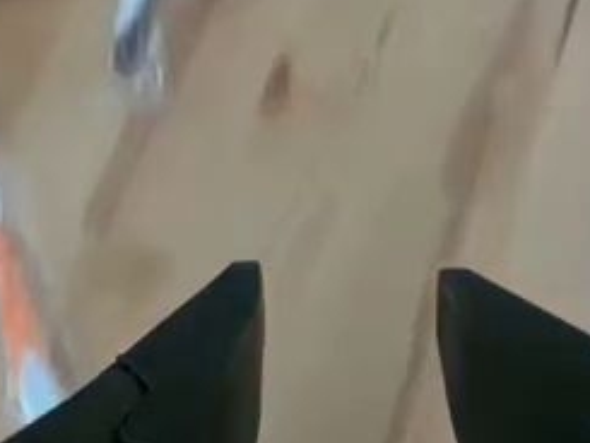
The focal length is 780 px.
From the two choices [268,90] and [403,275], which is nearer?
[403,275]

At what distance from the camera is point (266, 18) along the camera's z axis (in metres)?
0.27

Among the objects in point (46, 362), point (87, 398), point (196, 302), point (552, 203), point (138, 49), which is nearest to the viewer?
point (87, 398)

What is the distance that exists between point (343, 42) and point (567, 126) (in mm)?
76

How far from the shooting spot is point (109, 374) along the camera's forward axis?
7.4 cm

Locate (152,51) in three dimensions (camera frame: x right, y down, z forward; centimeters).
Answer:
(-5.1, -6.0, 27.2)

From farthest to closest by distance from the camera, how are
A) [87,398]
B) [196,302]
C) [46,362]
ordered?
[46,362]
[196,302]
[87,398]

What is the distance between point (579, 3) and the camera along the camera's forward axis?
0.24 m

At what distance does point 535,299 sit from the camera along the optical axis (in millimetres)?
217

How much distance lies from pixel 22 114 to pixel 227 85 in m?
0.08

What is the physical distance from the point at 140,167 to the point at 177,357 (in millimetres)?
189

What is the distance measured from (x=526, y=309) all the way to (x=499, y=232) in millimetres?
137

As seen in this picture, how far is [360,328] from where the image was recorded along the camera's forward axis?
22.7 cm

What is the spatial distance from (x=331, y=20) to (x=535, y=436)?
20.3cm

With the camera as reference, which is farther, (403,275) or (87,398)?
(403,275)

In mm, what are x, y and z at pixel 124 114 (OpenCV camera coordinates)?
(-60, -37, 268)

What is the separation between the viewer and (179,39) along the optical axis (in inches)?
10.68

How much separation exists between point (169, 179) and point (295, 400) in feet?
0.27

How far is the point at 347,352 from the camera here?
0.23 metres

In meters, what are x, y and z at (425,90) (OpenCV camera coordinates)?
(0.040, -0.041, 0.243)

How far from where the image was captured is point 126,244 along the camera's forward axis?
253mm

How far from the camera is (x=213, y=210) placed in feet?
0.82

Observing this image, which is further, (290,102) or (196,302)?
(290,102)
